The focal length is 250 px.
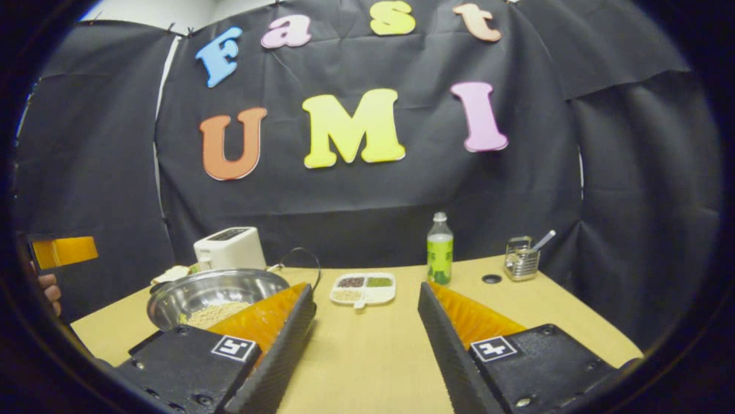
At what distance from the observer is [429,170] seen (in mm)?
793

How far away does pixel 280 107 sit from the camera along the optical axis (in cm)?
78.6

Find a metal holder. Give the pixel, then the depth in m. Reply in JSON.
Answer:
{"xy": [521, 259], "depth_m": 0.484}

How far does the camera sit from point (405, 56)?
2.489ft

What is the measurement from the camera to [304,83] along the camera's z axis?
2.565ft

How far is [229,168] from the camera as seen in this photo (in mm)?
801

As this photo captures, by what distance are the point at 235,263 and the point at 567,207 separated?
1.176 m

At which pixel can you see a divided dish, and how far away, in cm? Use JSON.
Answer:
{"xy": [363, 287], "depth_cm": 55.6}

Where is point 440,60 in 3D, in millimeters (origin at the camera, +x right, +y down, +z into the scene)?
(288, -635, 739)

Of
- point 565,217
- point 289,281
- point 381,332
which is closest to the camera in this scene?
point 381,332

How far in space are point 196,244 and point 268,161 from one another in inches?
17.53

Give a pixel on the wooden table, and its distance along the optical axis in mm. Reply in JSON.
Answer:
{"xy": [377, 359], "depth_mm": 314}

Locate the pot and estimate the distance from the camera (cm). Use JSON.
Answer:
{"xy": [213, 292], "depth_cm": 41.8}

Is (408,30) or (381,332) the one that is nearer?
(381,332)

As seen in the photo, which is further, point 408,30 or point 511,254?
point 408,30

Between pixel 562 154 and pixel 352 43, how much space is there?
38.84 inches

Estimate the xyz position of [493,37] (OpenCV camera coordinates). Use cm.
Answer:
(55.9, -82.7, 68.9)

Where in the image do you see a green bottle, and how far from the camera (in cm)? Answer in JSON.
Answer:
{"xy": [439, 249], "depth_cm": 52.1}

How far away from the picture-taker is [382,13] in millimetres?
730

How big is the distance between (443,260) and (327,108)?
2.254 feet

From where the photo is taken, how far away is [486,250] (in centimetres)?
80.2

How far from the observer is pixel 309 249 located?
0.845 metres
